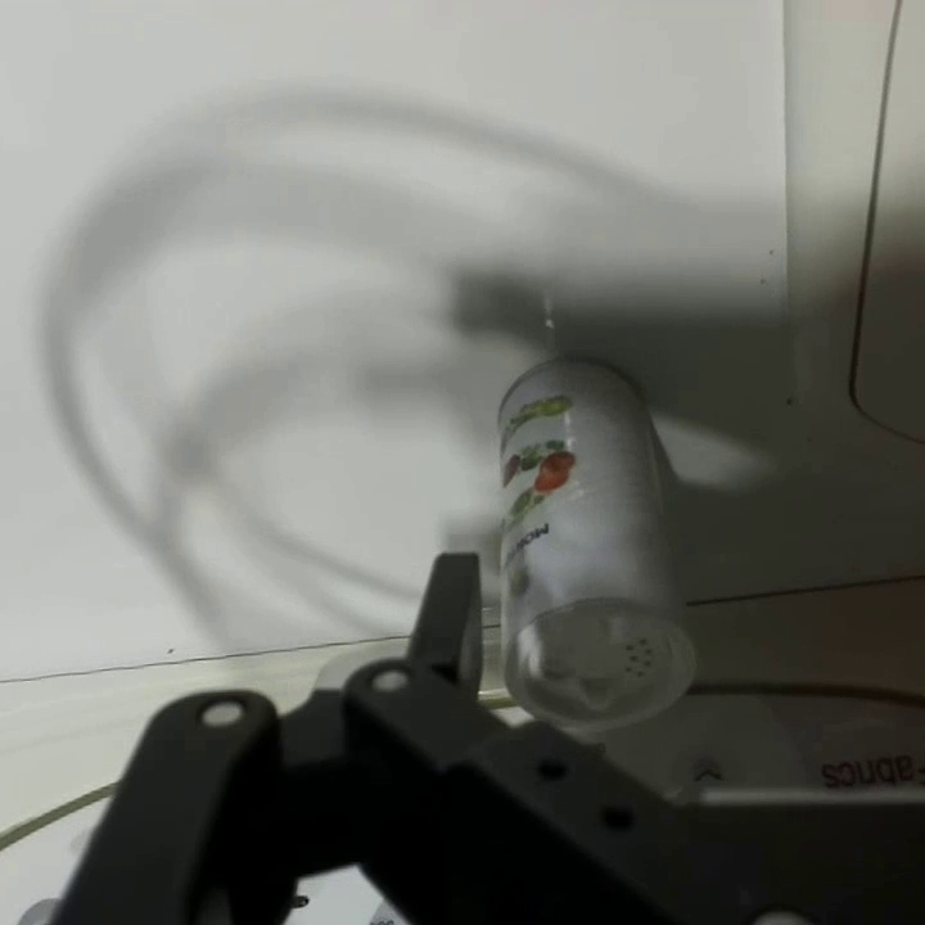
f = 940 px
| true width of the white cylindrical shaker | 0.038 m. |
